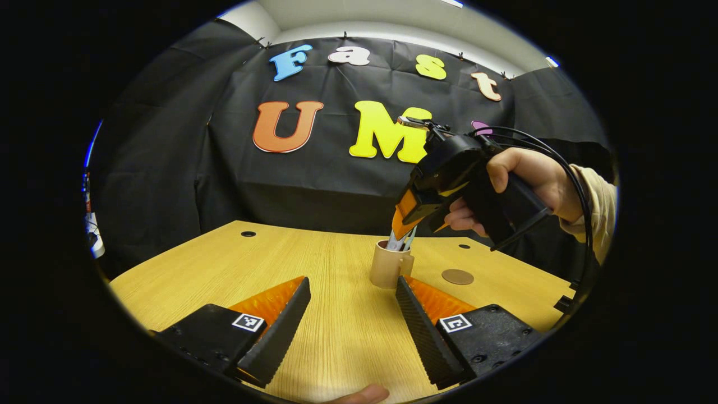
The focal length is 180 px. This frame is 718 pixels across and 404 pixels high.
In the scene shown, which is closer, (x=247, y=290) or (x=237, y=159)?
(x=247, y=290)

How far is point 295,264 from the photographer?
0.379 meters

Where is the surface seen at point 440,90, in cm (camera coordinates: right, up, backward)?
(43.7, 68.6, -67.7)

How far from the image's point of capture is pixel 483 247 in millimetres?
605

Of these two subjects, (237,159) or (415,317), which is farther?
(237,159)

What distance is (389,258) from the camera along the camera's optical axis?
1.048 ft

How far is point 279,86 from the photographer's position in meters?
0.617

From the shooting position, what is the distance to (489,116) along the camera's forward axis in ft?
2.229

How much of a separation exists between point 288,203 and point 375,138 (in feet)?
1.498

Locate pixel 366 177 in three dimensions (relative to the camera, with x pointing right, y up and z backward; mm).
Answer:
(39, 125, -683)

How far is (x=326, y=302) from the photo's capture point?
0.258 metres

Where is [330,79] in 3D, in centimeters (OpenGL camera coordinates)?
(-12.7, 69.1, -65.2)

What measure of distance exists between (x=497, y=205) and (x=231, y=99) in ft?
3.382

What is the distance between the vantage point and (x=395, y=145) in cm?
68.9

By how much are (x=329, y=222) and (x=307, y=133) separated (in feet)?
1.363

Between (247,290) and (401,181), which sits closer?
(247,290)

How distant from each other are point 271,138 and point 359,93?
17.75 inches

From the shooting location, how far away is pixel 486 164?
154 mm

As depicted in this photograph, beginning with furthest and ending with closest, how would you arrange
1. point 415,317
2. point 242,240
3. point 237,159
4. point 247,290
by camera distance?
point 237,159, point 242,240, point 247,290, point 415,317

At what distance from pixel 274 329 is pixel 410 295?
0.093m

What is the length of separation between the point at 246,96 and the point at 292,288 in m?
0.936

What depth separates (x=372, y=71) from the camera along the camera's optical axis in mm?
664

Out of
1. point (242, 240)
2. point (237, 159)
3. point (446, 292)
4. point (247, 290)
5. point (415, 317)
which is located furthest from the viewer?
point (237, 159)
